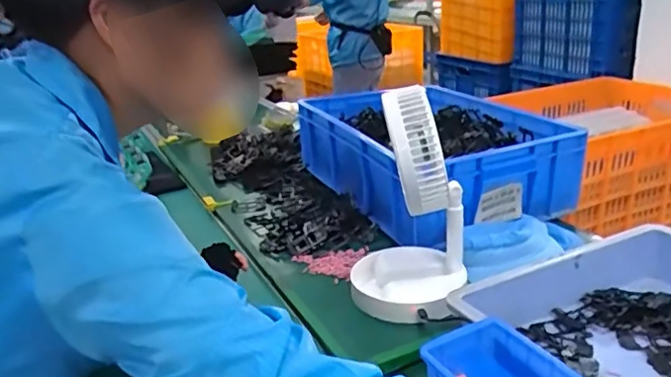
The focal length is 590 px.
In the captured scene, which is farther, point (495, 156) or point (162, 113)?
point (495, 156)

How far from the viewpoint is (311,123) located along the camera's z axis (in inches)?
47.40

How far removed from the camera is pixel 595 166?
4.126 ft

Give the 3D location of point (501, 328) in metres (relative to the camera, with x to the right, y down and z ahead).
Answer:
(0.167, 0.141, 0.593)

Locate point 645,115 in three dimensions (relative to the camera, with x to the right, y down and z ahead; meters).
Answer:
(0.827, -0.194, 1.571)

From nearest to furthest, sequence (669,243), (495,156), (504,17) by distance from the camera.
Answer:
(669,243) → (495,156) → (504,17)

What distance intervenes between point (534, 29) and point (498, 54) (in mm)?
234

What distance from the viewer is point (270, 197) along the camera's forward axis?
1.171 m

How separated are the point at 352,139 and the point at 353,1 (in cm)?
161.1

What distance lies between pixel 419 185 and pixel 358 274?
203 millimetres

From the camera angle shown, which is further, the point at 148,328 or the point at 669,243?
the point at 669,243

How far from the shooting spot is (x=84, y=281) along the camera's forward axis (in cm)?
50.6

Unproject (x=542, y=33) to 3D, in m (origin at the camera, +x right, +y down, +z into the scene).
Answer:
(0.659, -0.492, 1.886)

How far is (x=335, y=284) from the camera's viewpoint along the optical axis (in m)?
0.867

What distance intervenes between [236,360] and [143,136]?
114.4cm

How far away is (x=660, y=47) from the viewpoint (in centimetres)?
168.6

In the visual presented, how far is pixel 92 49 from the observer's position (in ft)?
2.070

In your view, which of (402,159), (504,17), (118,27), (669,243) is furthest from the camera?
(504,17)

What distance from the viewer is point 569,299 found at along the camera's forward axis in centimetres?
77.0

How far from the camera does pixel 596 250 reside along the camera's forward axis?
768mm

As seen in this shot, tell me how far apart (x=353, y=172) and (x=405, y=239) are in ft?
0.685

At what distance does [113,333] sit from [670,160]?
1275 millimetres

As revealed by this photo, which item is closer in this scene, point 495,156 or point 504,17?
point 495,156
